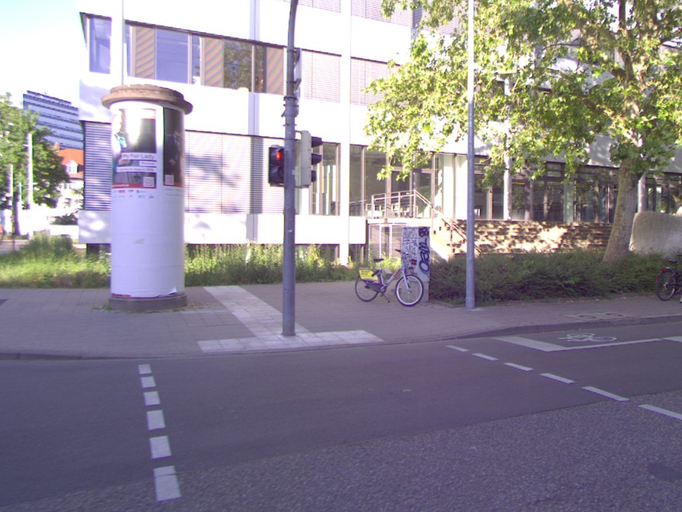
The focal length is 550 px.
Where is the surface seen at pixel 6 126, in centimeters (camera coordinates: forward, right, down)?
(7424, -4349, -1638)

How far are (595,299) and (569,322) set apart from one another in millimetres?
3185

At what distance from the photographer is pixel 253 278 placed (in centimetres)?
1518

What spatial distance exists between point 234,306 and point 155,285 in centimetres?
153

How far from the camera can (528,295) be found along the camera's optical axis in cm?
1190

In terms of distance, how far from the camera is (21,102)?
253ft

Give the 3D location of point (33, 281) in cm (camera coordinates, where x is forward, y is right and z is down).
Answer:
(1450, -775, 59)

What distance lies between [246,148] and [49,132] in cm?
6789

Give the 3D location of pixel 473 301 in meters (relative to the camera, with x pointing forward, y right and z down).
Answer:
(10.96, 2.69, 0.90)

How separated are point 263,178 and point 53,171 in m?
66.6

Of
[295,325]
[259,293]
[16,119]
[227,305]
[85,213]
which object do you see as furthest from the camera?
[16,119]

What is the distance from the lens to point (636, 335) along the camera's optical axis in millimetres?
8614

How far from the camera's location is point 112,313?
33.5 ft

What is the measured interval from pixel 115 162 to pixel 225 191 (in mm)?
11547

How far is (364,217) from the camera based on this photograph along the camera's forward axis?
24250 millimetres

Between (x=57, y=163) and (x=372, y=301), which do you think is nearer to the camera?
(x=372, y=301)

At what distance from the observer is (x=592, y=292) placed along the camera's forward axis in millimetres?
12493

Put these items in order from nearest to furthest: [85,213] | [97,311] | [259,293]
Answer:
[97,311] < [259,293] < [85,213]

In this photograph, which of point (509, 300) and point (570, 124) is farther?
point (570, 124)

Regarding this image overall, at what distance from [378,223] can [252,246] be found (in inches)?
394

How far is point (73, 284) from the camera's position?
13.9m

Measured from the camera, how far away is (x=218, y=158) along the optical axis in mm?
22044

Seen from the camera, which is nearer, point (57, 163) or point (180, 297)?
point (180, 297)
